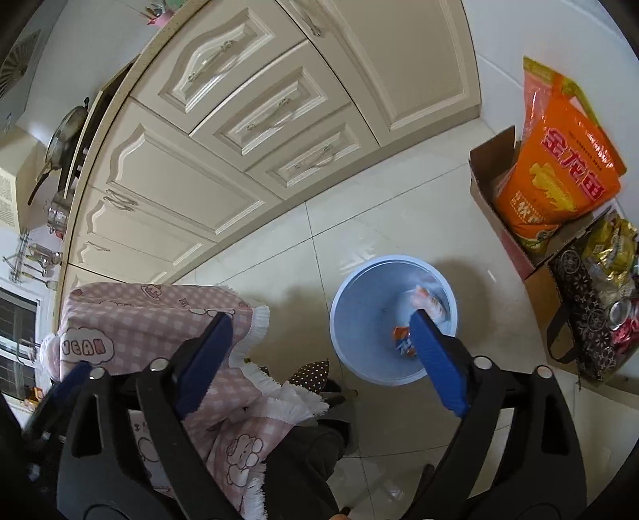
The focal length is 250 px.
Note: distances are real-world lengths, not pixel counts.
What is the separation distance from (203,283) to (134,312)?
3.270 ft

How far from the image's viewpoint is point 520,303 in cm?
49.0

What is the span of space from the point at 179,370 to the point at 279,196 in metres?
0.86

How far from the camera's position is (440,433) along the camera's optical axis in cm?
48.1

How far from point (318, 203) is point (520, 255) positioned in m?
0.72

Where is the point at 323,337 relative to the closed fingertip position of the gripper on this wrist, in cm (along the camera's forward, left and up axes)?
(63.8, -0.6, -25.8)

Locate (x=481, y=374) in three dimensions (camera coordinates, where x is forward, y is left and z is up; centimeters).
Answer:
(6.4, -5.6, -4.4)

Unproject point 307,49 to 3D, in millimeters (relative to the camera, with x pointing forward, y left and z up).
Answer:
(430, 31, 450)

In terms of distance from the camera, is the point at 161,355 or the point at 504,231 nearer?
the point at 161,355

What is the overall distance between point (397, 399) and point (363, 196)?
2.204 ft

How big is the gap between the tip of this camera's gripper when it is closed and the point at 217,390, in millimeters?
223

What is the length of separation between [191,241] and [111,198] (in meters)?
0.44

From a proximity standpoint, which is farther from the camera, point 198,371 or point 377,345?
point 377,345

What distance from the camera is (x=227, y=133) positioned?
0.60 meters

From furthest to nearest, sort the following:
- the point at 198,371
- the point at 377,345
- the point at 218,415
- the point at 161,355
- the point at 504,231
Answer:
1. the point at 377,345
2. the point at 504,231
3. the point at 161,355
4. the point at 218,415
5. the point at 198,371

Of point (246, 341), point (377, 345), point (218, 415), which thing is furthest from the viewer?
point (377, 345)

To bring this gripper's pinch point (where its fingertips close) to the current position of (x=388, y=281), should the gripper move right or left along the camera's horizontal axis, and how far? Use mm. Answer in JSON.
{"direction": "right", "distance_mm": 157}

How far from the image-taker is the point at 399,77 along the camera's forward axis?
0.53m

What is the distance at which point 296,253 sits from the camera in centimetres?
92.7

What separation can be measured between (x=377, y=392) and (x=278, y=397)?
1.542ft

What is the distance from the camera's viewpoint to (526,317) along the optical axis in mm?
467

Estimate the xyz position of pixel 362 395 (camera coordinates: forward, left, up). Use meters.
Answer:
(0.638, -0.123, -0.445)

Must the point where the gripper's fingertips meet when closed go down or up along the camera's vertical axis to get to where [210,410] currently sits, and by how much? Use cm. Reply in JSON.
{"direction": "down", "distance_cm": 15.1}

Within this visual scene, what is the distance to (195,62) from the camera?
386 millimetres

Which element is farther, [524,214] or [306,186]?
[306,186]

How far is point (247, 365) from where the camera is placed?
339 millimetres

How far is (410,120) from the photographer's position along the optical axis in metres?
0.67
